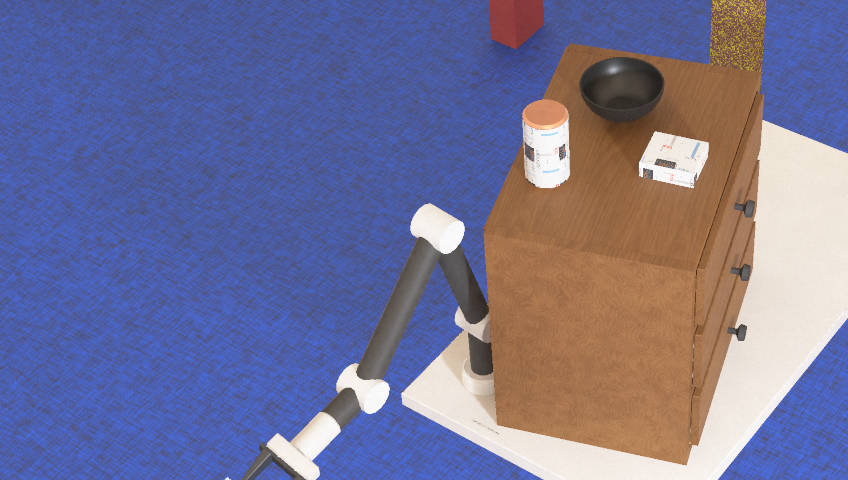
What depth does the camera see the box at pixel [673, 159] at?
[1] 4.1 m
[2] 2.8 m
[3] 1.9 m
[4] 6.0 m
2
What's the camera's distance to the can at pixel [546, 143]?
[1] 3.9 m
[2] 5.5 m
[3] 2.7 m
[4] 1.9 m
3
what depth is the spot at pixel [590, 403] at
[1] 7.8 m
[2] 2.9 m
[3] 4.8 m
2
